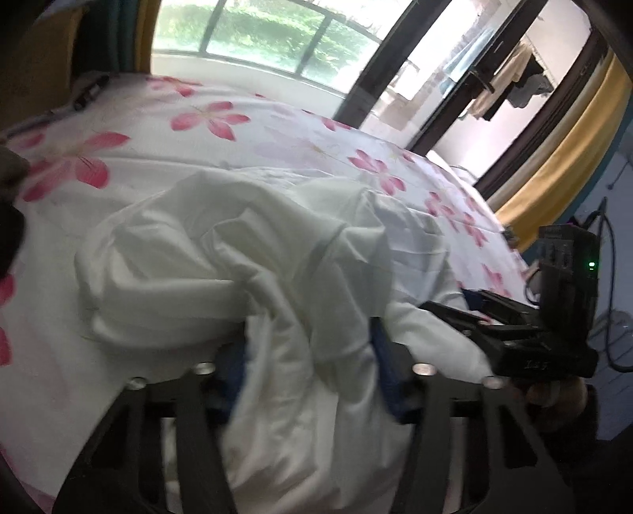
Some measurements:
How far off is the surface at (x=186, y=351) from whoever took this picture (mm)? Number only.
102

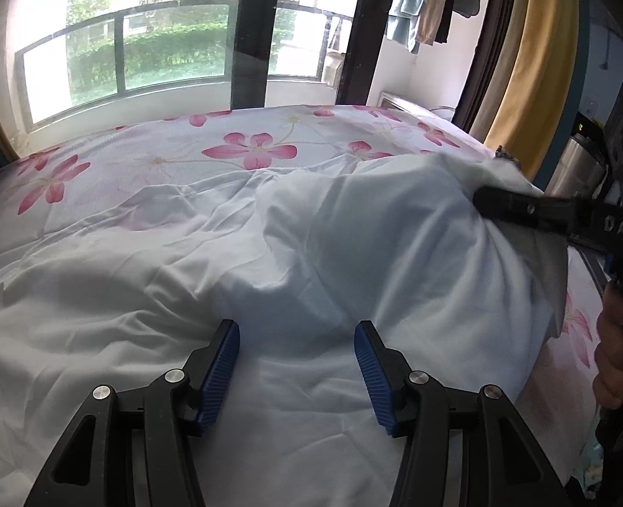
How far off is the surface at (x=355, y=214) from whoever took this picture (mm)? Number only.
131

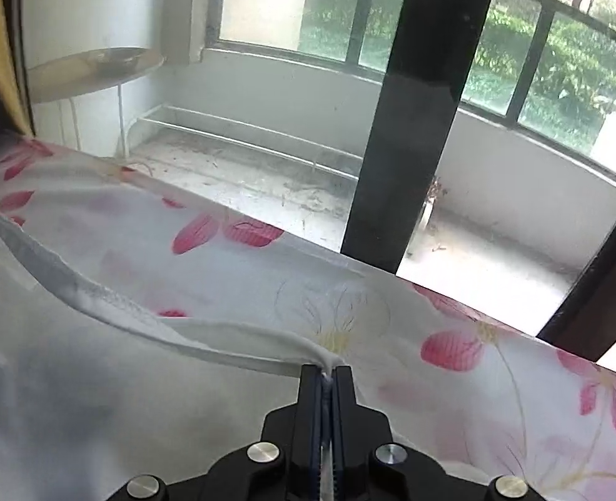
How far off is the surface at (x=545, y=120) from whoever took this picture (mm)? Number only.
1459

